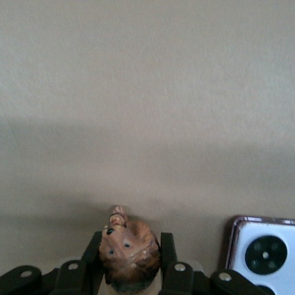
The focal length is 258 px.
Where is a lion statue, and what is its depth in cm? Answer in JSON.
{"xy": [128, 251], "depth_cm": 12.1}
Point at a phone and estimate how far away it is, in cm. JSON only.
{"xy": [280, 262], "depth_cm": 18.3}
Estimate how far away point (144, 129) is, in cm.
18.0
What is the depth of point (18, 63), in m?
0.169
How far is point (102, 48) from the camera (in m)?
0.170
